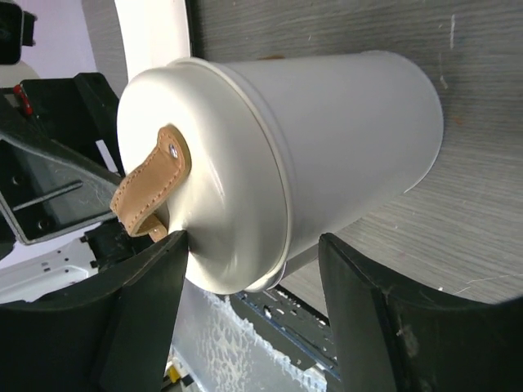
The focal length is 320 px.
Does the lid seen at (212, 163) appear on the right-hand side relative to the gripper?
No.

